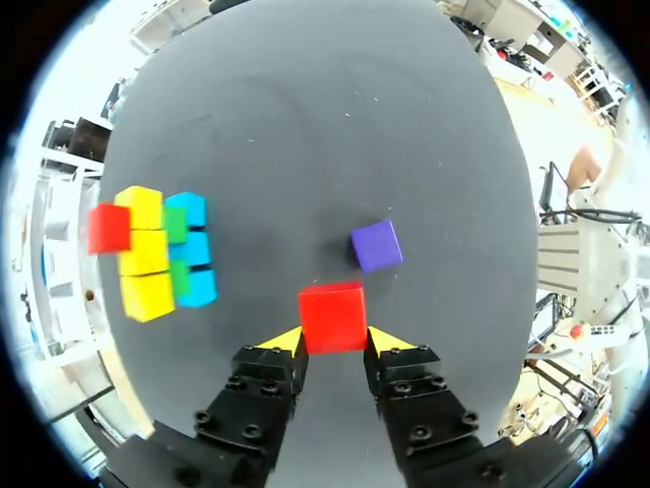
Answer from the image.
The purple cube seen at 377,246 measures 3.1cm across.
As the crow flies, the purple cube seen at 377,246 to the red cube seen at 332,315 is 6.4cm.
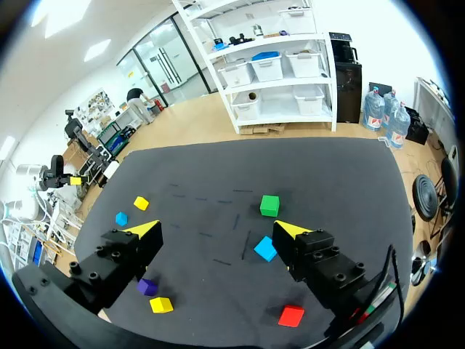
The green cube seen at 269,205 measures 3.6cm across.
